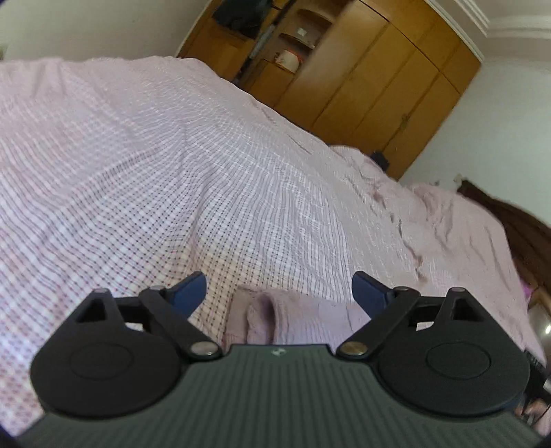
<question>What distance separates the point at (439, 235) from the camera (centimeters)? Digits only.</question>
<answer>116.8</answer>
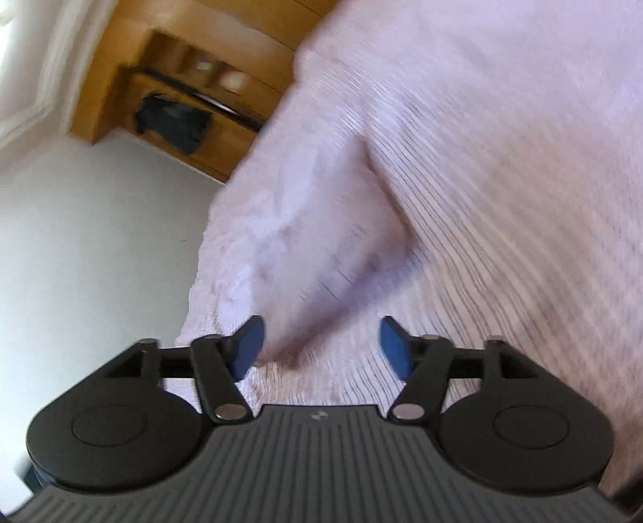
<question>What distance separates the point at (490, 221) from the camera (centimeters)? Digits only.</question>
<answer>23.2</answer>
